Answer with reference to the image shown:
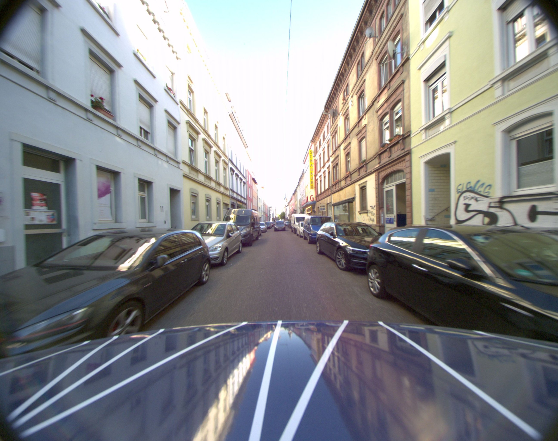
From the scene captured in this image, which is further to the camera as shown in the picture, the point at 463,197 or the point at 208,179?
the point at 208,179

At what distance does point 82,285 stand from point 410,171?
1093 cm

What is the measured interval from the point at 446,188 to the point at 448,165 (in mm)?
918

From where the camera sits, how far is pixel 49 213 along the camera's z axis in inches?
209

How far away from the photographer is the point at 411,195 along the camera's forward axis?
8.83 m

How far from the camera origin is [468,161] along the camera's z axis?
6163 millimetres

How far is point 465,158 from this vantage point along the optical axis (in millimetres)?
6270

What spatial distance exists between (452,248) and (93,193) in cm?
897

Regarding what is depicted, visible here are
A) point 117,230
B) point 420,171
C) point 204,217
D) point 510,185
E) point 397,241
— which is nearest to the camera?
point 397,241

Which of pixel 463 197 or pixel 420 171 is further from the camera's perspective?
pixel 420 171

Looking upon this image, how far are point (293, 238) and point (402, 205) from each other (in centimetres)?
873

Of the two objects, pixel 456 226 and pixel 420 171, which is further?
pixel 420 171

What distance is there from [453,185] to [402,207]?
16.9 feet

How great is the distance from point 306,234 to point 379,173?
19.7ft

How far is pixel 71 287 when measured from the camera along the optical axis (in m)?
2.48

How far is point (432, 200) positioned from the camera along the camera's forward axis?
315 inches

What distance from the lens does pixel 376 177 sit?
11.9 metres

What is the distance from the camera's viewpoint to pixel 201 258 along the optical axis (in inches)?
190

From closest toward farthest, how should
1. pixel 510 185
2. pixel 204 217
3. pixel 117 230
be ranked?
pixel 510 185
pixel 117 230
pixel 204 217

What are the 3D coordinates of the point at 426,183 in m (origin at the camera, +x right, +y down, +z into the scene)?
(5.99, -1.61, 8.00)

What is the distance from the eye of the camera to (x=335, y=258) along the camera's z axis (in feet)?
19.9

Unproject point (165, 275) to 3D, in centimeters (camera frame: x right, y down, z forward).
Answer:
(-195, 89, 334)

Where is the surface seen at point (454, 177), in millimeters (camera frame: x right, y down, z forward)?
(5904, -1513, 6649)
